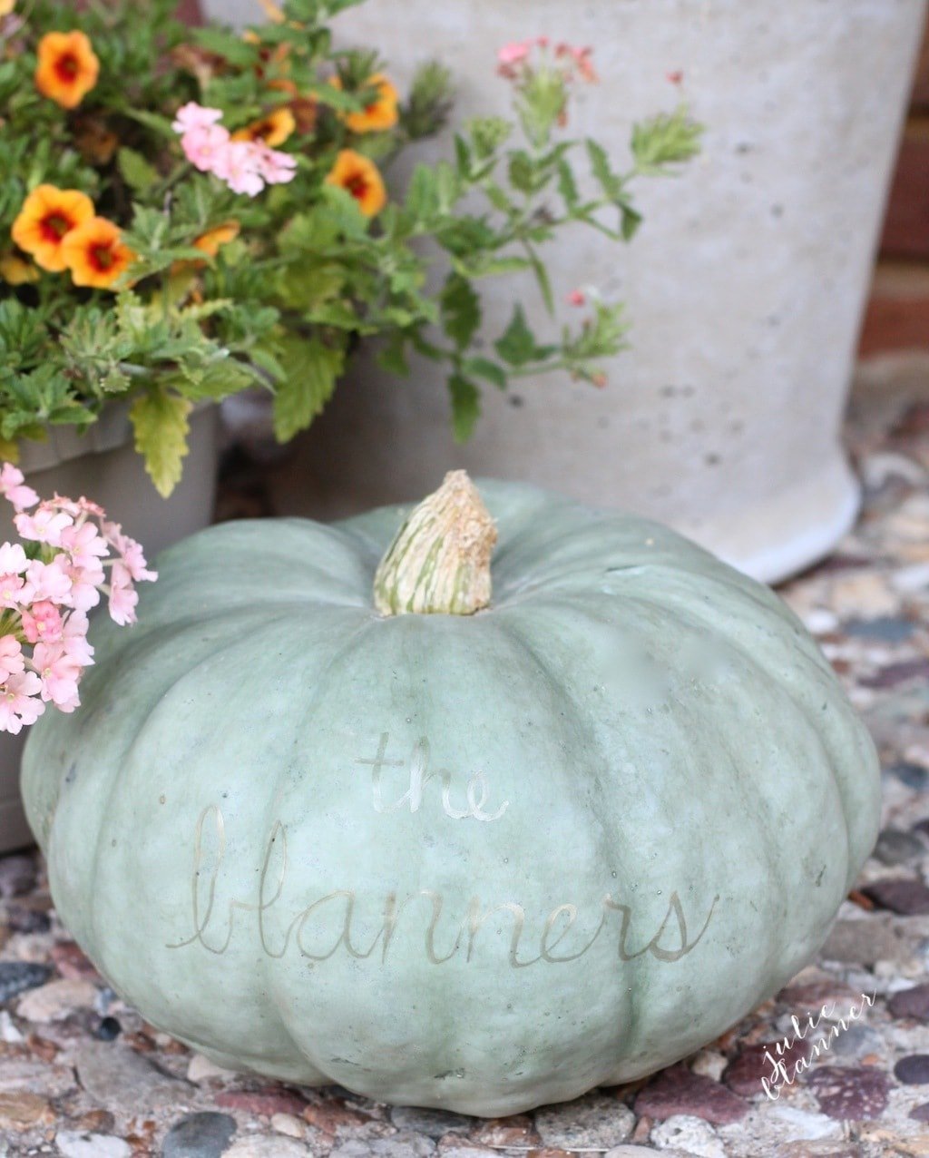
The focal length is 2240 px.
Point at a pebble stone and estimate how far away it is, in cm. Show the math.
Position in the image: (689, 1098)
Opposite edges: (641, 1091), (748, 1104)
Span in the image = √((748 - 641)² + (1104 - 1091)²) = 108 px
True span ≈ 3.6 cm
Distance from the camera = focal length · true span / span in the image = 2240 · 3.6 / 108 = 74.7 cm
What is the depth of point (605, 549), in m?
0.82
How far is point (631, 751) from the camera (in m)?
0.72
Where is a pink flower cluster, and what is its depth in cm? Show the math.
Position in the image: (229, 152)
Opposite edges: (175, 121), (285, 183)
Span in the image = √((285 - 175)² + (183 - 121)²) = 126 px
True span ≈ 4.7 cm
Distance from the camera = focal length · true span / span in the image = 2240 · 4.7 / 126 = 83.6 cm
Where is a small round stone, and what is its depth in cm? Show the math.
Position in the image: (850, 1092)
Opposite edges: (807, 1085), (886, 1098)
Span in the image = √((886 - 807)² + (1098 - 1085)²) = 80 px
True span ≈ 2.7 cm
Distance from the camera = focal length · true span / span in the image = 2240 · 2.7 / 80 = 75.6 cm
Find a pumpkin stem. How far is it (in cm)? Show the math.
Position in the image: (440, 554)
Opposite edges: (404, 613), (475, 486)
Span in the image = √((475 - 404)² + (613 - 486)²) = 145 px
True span ≈ 5.1 cm
Distance from the camera = focal length · true span / span in the image = 2240 · 5.1 / 145 = 78.8 cm
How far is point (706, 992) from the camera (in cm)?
71.8
